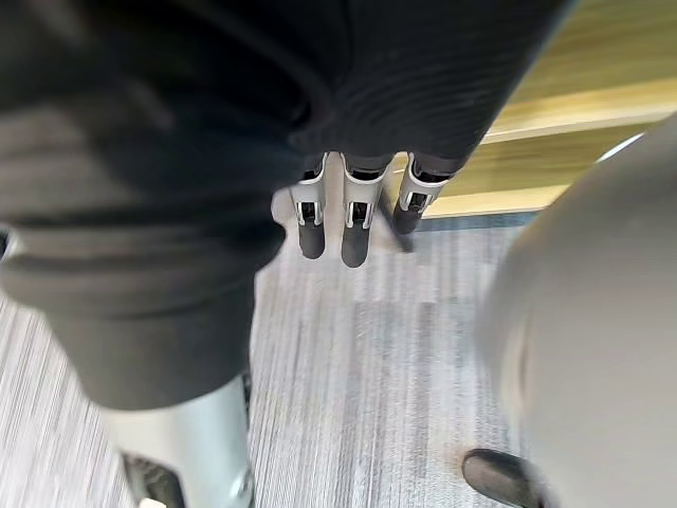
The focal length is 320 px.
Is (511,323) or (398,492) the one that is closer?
(511,323)

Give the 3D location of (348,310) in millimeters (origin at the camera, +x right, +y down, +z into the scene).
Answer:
(38, 90, 655)

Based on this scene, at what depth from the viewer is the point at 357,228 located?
157mm

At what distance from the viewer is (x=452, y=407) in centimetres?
54.4

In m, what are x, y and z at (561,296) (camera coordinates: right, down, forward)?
(0.096, 0.013, 0.133)

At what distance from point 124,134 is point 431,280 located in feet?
1.991

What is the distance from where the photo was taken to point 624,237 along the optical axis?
0.115 m

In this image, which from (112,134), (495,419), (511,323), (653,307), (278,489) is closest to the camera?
(112,134)

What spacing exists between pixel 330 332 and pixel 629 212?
575 millimetres

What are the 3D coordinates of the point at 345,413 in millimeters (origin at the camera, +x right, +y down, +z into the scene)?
(29, 279, 610)

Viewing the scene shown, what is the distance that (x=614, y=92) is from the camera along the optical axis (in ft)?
0.916

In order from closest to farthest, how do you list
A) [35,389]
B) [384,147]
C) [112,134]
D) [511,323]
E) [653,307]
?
[112,134] < [384,147] < [653,307] < [511,323] < [35,389]

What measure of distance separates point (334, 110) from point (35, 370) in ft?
4.780

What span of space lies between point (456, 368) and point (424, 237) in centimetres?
24.7

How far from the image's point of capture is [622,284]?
0.113 m

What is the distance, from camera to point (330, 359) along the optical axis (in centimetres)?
64.5

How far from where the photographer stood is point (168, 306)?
0.162 ft

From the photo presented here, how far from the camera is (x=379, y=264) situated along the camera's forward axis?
65.1 centimetres

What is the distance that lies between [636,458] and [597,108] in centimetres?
30.5

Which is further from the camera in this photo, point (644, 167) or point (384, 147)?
point (644, 167)

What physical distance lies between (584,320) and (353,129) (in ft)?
0.392

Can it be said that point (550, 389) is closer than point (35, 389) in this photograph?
Yes

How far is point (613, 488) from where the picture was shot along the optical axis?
11.5 cm
